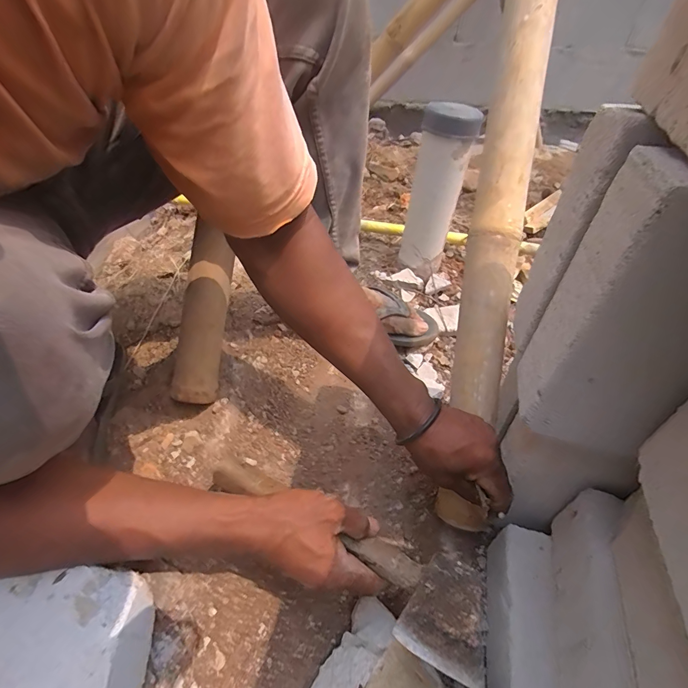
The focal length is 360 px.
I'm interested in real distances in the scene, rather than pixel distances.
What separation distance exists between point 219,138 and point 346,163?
0.220 meters

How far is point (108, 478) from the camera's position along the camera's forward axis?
28.9 cm

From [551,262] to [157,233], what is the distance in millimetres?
908

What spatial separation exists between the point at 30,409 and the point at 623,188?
0.333 m

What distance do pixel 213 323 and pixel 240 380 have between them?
0.112 m

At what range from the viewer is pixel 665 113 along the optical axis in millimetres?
207

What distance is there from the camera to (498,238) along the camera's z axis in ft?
1.279

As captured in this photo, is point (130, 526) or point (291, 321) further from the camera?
point (291, 321)

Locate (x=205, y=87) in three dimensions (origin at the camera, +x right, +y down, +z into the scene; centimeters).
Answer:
(-7.5, -13.8, 19.6)

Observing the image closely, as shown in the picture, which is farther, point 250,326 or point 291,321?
point 250,326

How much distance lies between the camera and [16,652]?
237 millimetres

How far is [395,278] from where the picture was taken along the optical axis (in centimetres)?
74.0

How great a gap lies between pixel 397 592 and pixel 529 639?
131 millimetres

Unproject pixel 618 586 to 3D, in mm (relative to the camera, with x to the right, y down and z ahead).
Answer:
(199, 176, 265)

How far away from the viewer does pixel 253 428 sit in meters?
0.506

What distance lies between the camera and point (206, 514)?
290mm

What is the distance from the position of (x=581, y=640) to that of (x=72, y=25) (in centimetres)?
47.7

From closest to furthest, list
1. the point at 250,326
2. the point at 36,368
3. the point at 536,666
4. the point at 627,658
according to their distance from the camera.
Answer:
the point at 36,368
the point at 627,658
the point at 536,666
the point at 250,326

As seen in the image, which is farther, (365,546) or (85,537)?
(365,546)

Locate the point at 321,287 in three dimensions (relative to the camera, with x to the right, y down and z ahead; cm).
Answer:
(-2.1, -5.1, 33.4)

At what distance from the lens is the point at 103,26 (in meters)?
0.161

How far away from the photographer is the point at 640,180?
0.199 m

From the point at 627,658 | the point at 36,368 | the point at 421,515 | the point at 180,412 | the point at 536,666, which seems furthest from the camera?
the point at 180,412
